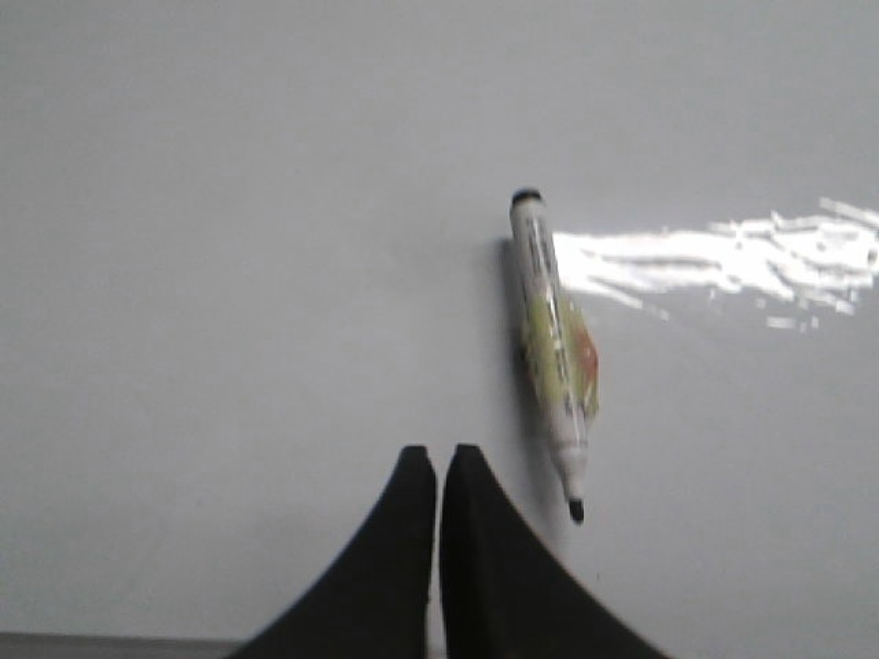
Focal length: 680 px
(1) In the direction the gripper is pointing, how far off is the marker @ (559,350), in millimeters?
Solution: around 136 mm
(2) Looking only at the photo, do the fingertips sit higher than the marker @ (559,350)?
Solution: no
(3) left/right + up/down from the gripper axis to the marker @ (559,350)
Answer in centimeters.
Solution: 4.8 cm right / 3.6 cm down
